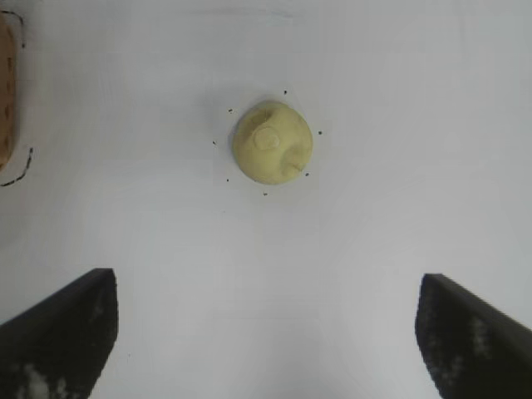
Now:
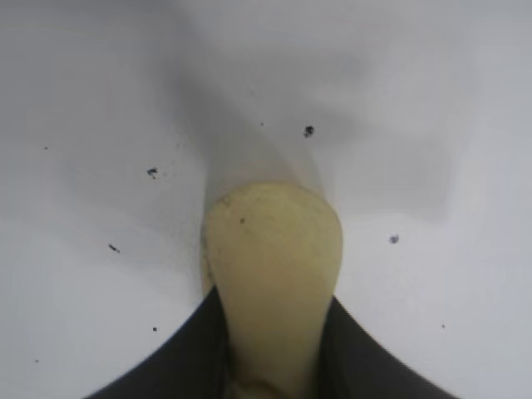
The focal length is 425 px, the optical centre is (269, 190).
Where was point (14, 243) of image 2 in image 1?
[174, 146]
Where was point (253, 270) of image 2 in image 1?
[267, 123]
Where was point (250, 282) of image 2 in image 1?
[266, 125]
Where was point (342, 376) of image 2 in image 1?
on the gripper
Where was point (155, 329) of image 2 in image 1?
[228, 180]
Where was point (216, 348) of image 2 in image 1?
on the gripper
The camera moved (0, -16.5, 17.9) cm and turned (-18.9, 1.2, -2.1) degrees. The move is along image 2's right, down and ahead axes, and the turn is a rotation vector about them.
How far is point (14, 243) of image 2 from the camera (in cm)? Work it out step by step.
Same point in image 1: (174, 146)
Lens distortion: small
Corrected for the turn = (174, 146) rotated by (18.9, -1.2, 2.1) degrees = (159, -11)
Disparity in y = -11 - 243 = -254 px
Pixels from centre = -11 - 190 = -201 px
Depth = (focal length * move down - pixels from centre * move ahead) / disparity = (425 * (-16.5) - (-201) * 17.9) / (-254) = (-7012.5 - (-3597.9)) / (-254) = -3414.6 / (-254) = 13.4 cm
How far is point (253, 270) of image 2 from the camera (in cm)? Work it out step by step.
Same point in image 1: (267, 123)
Lens distortion: small
Corrected for the turn = (267, 123) rotated by (18.9, -1.2, 2.1) degrees = (263, -35)
Disparity in y = -35 - 270 = -305 px
Pixels from centre = -35 - 190 = -225 px
Depth = (focal length * move down - pixels from centre * move ahead) / disparity = (425 * (-16.5) - (-225) * 17.9) / (-305) = (-7012.5 - (-4027.5)) / (-305) = -2985 / (-305) = 9.8 cm
